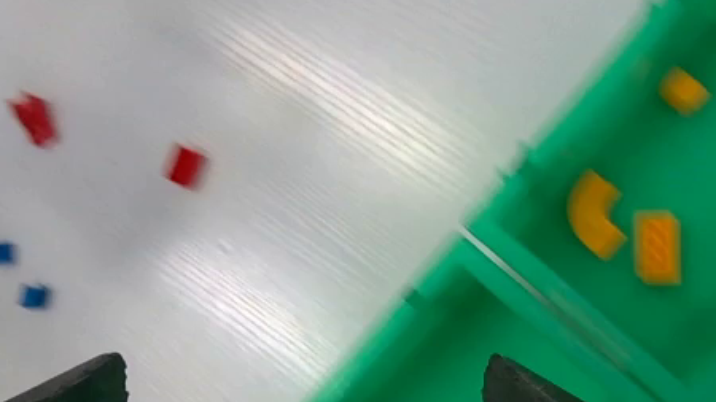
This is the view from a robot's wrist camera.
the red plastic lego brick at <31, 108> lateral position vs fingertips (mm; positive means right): -209
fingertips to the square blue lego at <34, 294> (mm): 351
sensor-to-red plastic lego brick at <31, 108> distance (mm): 447
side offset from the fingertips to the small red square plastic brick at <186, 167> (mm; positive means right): -87
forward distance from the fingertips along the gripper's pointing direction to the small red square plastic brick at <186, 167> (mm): 241
